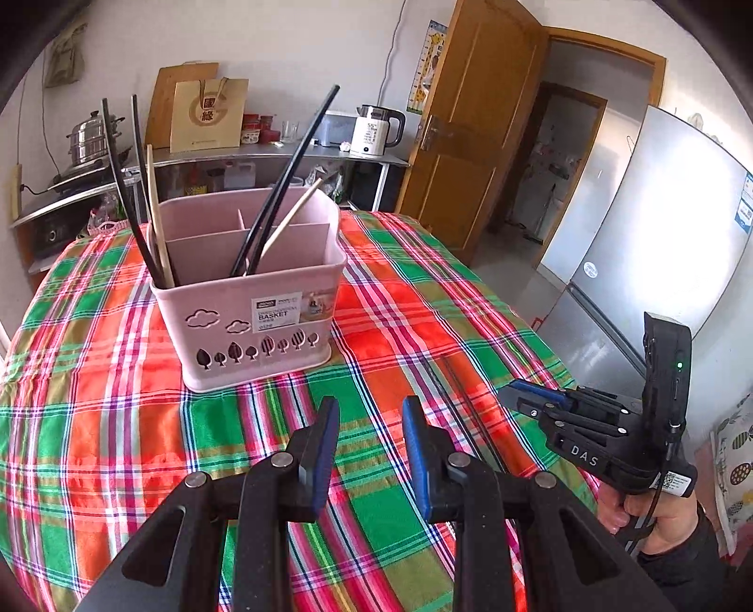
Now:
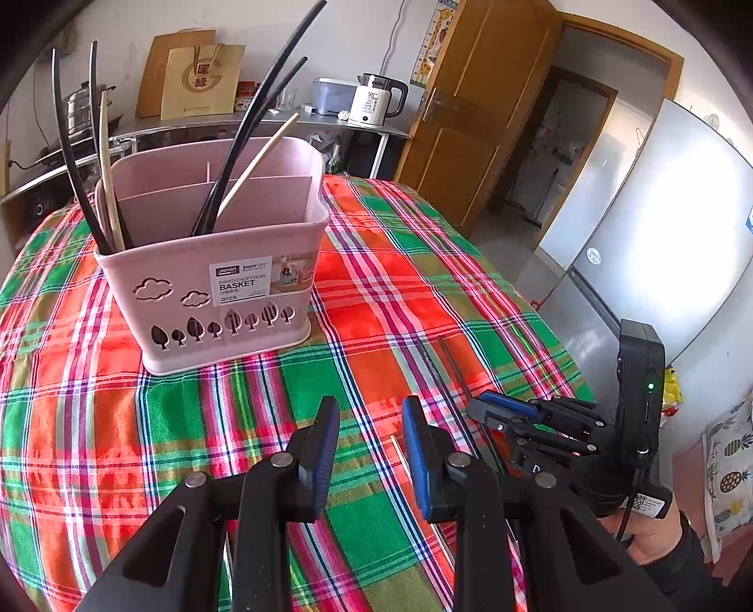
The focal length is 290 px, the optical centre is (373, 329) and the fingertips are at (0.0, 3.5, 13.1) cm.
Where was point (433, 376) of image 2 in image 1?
[437, 388]
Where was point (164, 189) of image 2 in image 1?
[208, 233]
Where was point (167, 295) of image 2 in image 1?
[214, 324]
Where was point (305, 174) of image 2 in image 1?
[323, 221]
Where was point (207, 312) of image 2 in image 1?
[247, 338]
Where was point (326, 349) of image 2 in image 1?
[345, 368]
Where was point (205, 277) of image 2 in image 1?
[247, 308]
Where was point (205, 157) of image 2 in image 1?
[237, 205]
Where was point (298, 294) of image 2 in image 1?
[322, 322]
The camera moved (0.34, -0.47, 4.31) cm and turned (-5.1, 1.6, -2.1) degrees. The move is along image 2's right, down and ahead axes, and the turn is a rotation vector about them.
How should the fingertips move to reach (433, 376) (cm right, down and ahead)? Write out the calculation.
In image 1: (437, 388)
Lens distortion: too large to triangulate
Depth by eye ≈ 24.7 cm
Right of the camera = (x − centre x) × depth ÷ focal length = (433 − 373) × 24.7 ÷ 290 = 5.1 cm
Down from the camera = (y − centre y) × depth ÷ focal length = (376 − 329) × 24.7 ÷ 290 = 4.0 cm
From the fingertips = (right, down, depth) − fingertips = (5.1, 4.0, 24.7) − (0.0, 3.5, 13.1) = (5.1, 0.5, 11.6) cm
Would closing now pinch that exact spot? no
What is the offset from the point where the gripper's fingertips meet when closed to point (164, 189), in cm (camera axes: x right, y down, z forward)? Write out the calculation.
In image 1: (208, 233)
Lens distortion: too large to triangulate
Depth by eye ≈ 15.7 cm
Right of the camera ≈ -15.7 cm
Down from the camera ≈ -10.6 cm
From the fingertips = (right, down, depth) − fingertips = (-15.7, -10.6, 15.7) − (0.0, 3.5, 13.1) = (-15.7, -14.1, 2.6) cm
Would closing now pinch that exact spot? no
